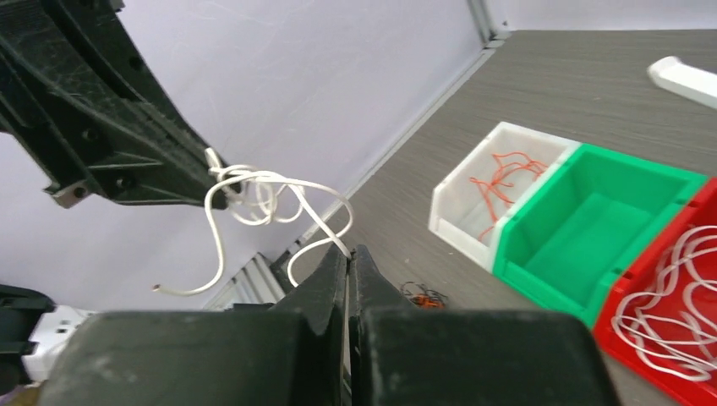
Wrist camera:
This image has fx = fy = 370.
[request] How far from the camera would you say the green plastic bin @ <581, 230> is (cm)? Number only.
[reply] 44.0
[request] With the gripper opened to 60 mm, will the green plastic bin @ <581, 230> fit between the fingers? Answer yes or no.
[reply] no
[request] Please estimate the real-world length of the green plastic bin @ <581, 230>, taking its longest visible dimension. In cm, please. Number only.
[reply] 18.2
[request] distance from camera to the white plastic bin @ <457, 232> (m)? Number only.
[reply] 0.486
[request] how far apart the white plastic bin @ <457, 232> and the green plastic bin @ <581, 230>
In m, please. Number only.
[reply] 0.146
